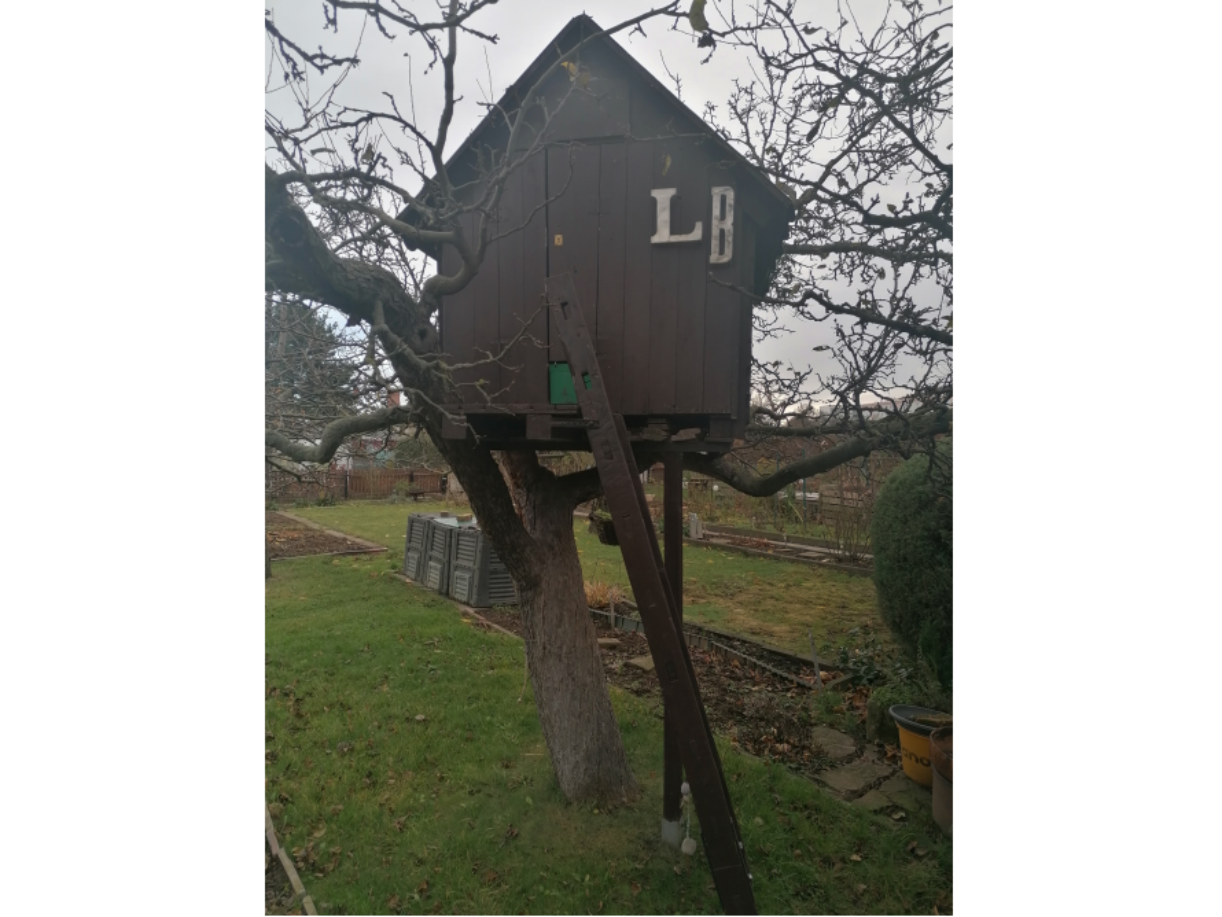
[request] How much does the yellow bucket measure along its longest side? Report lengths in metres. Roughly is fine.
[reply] ~0.4 metres.
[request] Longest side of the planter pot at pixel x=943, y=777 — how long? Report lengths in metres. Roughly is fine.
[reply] ~0.4 metres.
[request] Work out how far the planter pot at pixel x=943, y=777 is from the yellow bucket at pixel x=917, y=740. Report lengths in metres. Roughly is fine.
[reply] ~0.5 metres.
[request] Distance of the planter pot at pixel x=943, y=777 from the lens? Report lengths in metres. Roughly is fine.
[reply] ~2.2 metres.
